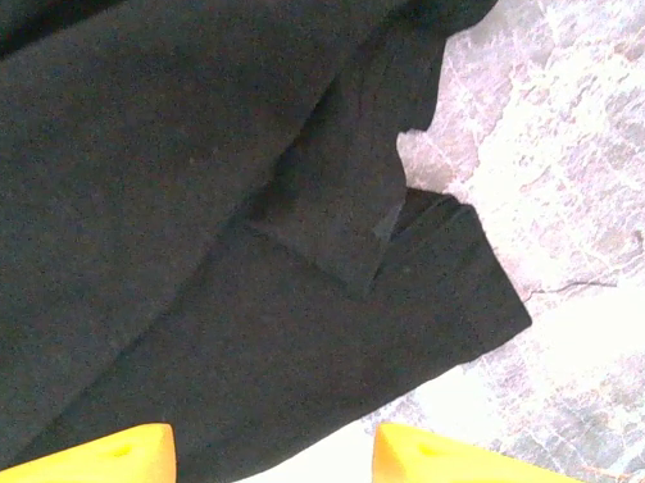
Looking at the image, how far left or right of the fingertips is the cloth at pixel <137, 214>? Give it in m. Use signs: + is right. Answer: -0.051
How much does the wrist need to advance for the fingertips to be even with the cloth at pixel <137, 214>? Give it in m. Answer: 0.108
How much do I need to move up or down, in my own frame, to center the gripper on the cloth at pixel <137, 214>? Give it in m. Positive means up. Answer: 0.005
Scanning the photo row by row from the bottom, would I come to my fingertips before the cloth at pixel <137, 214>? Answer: yes
